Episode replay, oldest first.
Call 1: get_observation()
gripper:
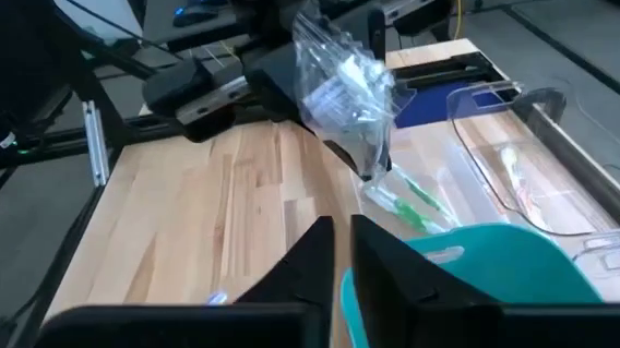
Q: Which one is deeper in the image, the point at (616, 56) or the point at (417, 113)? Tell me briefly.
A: The point at (616, 56) is deeper.
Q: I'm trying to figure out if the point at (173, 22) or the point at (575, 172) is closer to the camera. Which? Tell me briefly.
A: Closer: the point at (575, 172)
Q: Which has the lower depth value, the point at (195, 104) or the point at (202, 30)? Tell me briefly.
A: Should be the point at (195, 104).
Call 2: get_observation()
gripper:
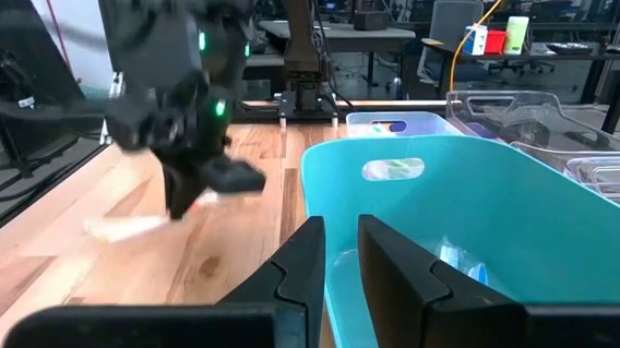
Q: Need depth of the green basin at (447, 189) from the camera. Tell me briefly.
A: Around 34.4 centimeters.
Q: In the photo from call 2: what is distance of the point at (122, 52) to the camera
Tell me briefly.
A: It's 25.7 centimeters away.
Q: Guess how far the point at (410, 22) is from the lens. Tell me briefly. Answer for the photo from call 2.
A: About 377.4 centimeters.
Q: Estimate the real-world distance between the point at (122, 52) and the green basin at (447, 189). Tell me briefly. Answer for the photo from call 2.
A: 30.4 centimeters or so.
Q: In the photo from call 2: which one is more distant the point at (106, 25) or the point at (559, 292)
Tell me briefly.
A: My answer is the point at (106, 25).
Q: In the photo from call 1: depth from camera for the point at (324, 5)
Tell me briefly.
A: The camera is 17.7 centimeters from the point at (324, 5).
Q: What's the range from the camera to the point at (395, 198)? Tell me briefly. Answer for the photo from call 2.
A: It's roughly 34.2 centimeters from the lens.
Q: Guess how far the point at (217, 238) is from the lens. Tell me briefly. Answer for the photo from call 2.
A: Around 37.9 centimeters.
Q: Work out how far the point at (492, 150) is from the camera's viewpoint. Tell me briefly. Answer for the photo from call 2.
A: 31.7 centimeters, roughly.
